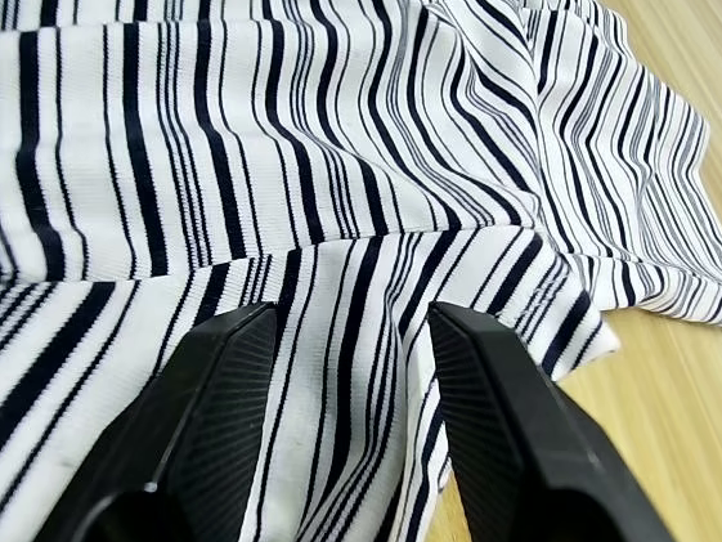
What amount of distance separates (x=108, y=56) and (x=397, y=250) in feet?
0.377

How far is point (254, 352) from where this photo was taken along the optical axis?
0.080 meters

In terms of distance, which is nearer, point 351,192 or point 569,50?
point 351,192

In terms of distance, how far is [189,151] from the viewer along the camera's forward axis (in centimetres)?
12.7

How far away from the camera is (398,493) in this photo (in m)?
0.102

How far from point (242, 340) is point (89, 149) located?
8.7 cm

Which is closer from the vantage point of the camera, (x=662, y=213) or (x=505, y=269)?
(x=505, y=269)

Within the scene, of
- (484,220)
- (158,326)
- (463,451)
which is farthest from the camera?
(484,220)

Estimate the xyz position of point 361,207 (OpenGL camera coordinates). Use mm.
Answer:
(0, 22, -135)

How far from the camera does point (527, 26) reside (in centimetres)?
24.0

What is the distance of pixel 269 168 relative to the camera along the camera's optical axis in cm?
13.3

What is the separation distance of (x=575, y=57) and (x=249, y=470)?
0.913 ft

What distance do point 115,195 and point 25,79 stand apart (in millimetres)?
47

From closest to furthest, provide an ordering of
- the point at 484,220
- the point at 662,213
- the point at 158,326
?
the point at 158,326
the point at 484,220
the point at 662,213

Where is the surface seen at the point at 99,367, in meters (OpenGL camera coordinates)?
(-0.065, -0.024, -0.096)

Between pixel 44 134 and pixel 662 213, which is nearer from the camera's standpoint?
pixel 44 134

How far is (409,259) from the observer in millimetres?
129

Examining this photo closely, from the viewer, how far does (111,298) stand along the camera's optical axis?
105 millimetres

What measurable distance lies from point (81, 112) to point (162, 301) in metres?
0.066

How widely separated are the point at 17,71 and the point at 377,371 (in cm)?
14.1

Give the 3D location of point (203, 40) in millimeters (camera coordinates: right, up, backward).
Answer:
(-56, 83, -144)

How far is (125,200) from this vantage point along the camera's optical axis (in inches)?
4.55

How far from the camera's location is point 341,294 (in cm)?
12.0
